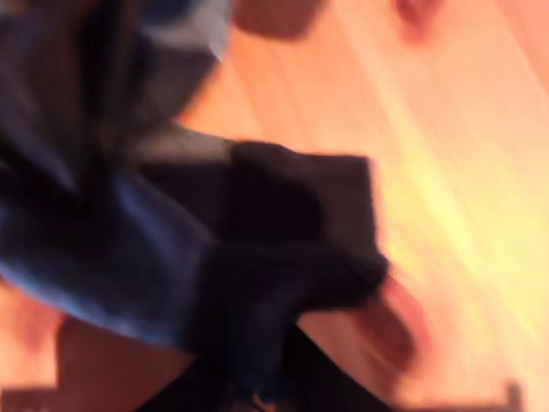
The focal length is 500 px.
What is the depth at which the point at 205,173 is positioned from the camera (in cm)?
12.9

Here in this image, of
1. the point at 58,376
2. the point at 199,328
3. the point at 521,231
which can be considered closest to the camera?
the point at 199,328

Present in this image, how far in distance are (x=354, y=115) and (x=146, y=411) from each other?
0.108 metres

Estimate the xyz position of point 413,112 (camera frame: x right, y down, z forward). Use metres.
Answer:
(0.044, -0.029, 0.160)

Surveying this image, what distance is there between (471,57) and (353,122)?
48 mm

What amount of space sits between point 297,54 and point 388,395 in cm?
10.5

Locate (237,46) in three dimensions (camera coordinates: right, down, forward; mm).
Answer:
(-12, -49, 155)

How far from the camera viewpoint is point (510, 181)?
0.522 ft

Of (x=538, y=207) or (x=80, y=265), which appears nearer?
(x=80, y=265)

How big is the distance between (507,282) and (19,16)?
0.464 feet

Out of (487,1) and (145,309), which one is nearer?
(145,309)

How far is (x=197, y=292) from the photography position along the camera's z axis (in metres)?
0.105

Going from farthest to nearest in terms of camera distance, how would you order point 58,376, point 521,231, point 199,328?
point 521,231
point 58,376
point 199,328

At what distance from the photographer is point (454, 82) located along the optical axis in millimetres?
165

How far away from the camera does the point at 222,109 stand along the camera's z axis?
150 millimetres

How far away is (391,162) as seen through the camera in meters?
0.154

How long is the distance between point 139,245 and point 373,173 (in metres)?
0.075

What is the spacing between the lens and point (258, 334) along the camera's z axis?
10.3cm

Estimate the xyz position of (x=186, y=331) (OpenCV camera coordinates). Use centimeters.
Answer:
(-1.8, 2.6, 10.3)

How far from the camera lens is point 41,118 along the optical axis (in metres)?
0.093

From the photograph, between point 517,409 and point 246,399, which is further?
point 517,409

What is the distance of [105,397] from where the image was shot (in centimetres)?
12.5
